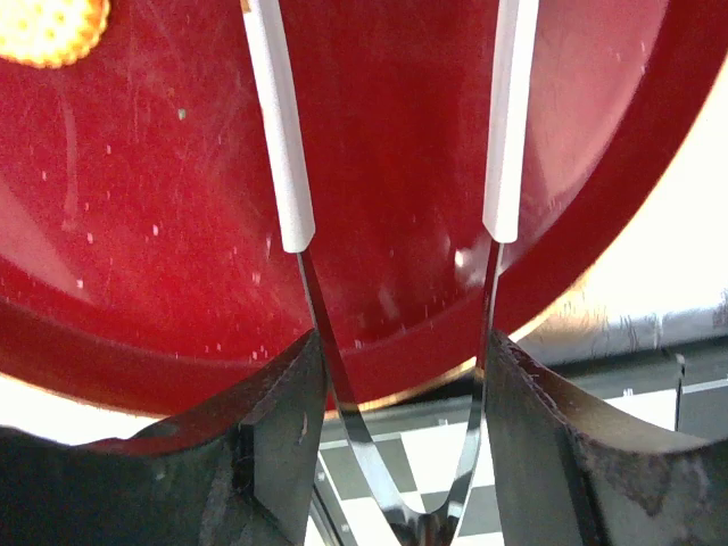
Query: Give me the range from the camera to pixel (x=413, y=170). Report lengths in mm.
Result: 160
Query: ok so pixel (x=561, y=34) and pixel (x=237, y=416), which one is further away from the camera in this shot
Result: pixel (x=561, y=34)
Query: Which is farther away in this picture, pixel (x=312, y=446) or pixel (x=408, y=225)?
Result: pixel (x=408, y=225)
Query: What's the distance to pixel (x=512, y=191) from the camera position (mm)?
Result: 117
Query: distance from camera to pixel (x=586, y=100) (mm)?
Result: 144
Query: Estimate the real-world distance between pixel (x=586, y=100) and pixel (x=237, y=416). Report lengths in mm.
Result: 132
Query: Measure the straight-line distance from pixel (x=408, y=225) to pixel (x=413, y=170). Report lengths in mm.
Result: 20
